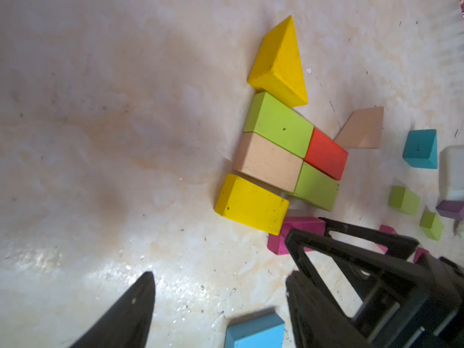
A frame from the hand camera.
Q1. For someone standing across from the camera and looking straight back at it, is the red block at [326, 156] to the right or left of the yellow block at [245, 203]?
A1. left

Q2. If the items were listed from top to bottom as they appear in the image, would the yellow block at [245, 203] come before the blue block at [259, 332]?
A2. yes

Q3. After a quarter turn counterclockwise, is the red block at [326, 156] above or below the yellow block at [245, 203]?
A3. above

